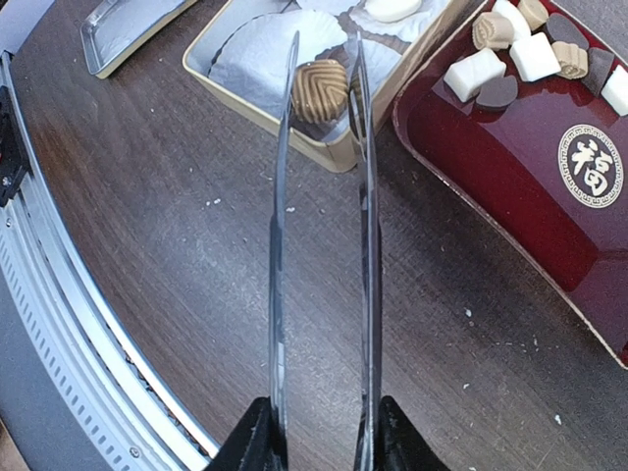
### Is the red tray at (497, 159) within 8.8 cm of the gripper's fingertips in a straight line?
no

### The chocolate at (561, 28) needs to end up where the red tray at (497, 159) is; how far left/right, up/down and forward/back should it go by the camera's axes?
5.6 cm left / 9.2 cm down / 2.3 cm forward

